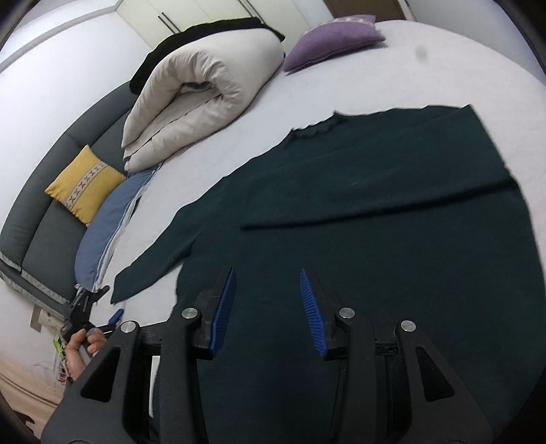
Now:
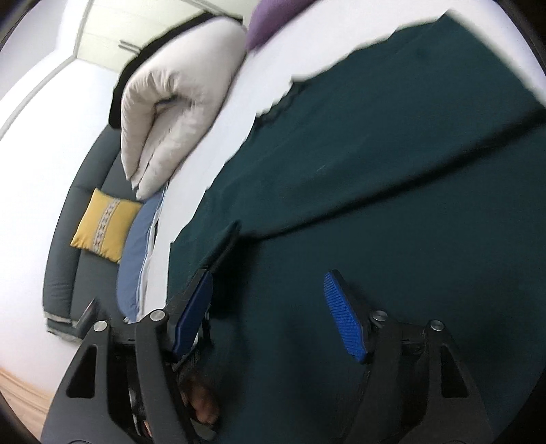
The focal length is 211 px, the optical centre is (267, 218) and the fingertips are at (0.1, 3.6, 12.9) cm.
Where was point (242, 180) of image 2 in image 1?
[273, 176]
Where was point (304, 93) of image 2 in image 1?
[342, 125]
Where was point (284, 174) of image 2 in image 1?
[318, 180]
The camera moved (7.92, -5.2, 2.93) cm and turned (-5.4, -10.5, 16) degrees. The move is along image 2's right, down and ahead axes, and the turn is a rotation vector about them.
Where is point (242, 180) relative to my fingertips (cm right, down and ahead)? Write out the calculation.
Same point in image 1: (273, 176)
Lens distortion: small
With the camera's turn undone = (273, 176) rotated by (5.4, 10.5, -16) degrees = (297, 149)
Disparity in x = 297 − 242 = 55 px
Pixels from centre = 297 − 267 = 30 px
Depth = (focal length × move right − pixels from centre × move ahead) ÷ disparity = (211 × 7.92 − 30 × 2.93) ÷ 55 = (1671.12 − 87.9) ÷ 55 = 1583.22 ÷ 55 = 28.8 cm
Right of the camera = (x − centre x) × depth ÷ focal length = (242 − 267) × 28.8 ÷ 211 = -3.4 cm
Down from the camera = (y − centre y) × depth ÷ focal length = (180 − 218) × 28.8 ÷ 211 = -5.2 cm
Offset = (right, down, depth) − fingertips = (-3.4, -5.2, 28.8) − (0.1, 3.6, 12.9) = (-3.5, -8.8, 15.9) cm
Would the fingertips close on that exact spot? no
